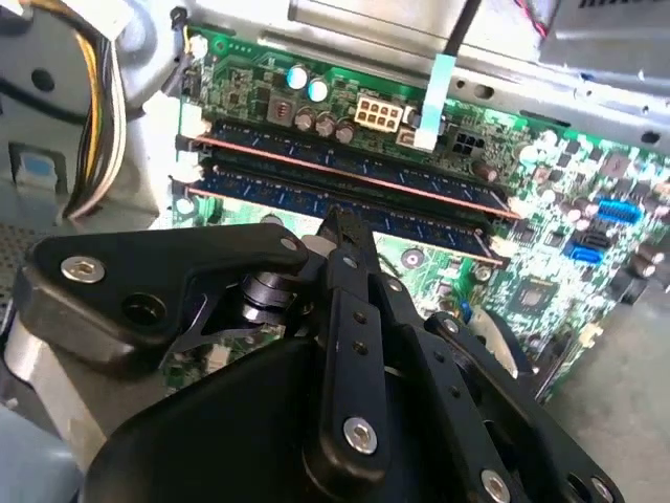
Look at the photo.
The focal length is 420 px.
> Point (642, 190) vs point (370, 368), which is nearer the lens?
point (370, 368)
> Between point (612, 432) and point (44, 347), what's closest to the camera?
point (44, 347)
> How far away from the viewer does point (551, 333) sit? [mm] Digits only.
239
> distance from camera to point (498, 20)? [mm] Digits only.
179
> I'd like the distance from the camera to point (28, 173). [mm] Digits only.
207
